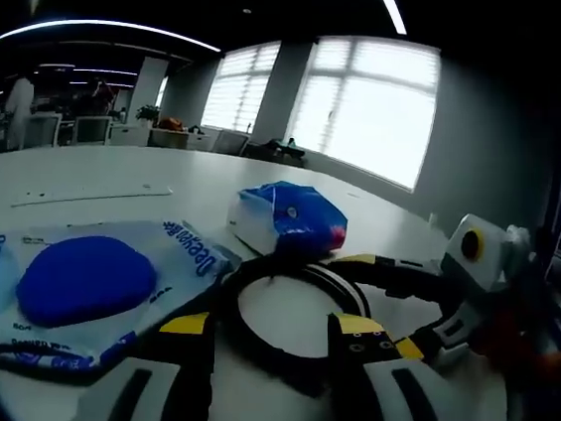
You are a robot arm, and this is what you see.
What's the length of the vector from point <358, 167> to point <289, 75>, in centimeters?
177.1 centimeters
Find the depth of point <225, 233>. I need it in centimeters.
25.1 centimeters
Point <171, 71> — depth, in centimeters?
456.2 centimeters
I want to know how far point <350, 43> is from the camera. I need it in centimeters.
204.5 centimeters
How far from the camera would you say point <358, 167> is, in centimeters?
218.0 centimeters
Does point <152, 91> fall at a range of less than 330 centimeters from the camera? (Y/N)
N
